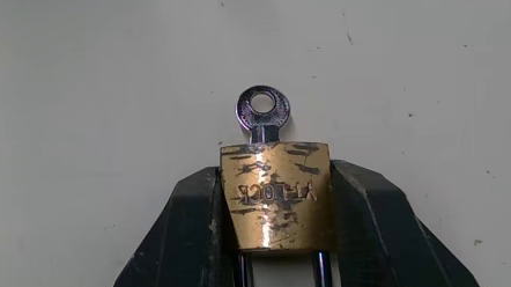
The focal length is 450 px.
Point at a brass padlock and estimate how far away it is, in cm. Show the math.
Position in the image: (275, 181)
Edges: (231, 220), (332, 215)
Size in pixels = sqrt((332 - 231)^2 + (220 - 215)^2) = 101 px
True size: about 2.1 cm
Distance = focal length * true size / size in pixels = 450 * 2.1 / 101 = 9.4 cm
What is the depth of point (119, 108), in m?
0.117
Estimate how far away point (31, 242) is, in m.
0.104
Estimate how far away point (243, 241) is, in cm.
9.2
